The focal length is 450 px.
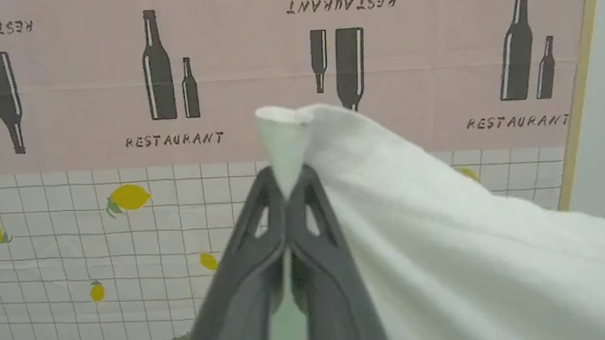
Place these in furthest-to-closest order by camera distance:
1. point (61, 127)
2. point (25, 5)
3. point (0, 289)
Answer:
1. point (0, 289)
2. point (61, 127)
3. point (25, 5)

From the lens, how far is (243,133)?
2.491ft

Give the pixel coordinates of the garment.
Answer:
(508,309)

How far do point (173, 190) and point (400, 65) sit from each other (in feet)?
1.49

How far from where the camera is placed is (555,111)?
2.551 ft

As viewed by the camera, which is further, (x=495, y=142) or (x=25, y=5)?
(x=495, y=142)

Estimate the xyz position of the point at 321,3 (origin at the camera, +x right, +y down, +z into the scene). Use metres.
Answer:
(0.030, -0.268, 0.696)

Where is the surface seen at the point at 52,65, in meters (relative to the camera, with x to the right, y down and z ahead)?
(-0.420, -0.176, 0.703)

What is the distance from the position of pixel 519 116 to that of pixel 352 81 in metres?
0.29

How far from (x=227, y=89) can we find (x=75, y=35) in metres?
0.27

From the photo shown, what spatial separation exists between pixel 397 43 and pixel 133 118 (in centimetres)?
46.2

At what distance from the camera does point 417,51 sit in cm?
73.2

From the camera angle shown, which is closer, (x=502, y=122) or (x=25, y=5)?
(x=25, y=5)

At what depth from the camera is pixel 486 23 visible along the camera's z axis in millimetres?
724

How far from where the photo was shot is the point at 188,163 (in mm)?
776

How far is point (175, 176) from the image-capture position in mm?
784

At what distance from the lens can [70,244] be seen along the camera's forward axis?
824 mm

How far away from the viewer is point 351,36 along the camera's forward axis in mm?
718
